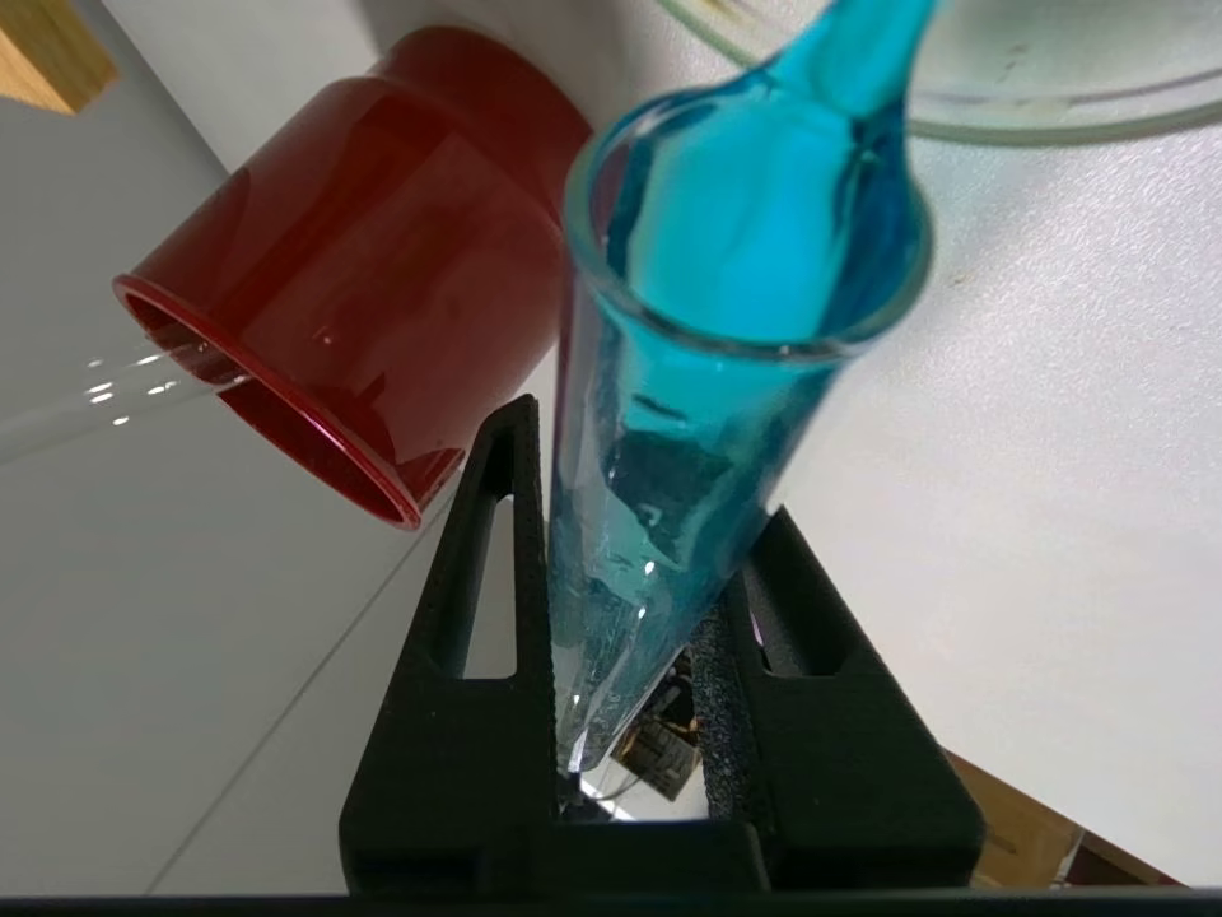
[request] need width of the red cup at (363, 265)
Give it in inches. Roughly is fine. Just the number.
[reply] 3
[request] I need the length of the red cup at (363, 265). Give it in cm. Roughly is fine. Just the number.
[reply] 11
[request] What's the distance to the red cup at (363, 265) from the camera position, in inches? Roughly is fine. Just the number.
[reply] 6
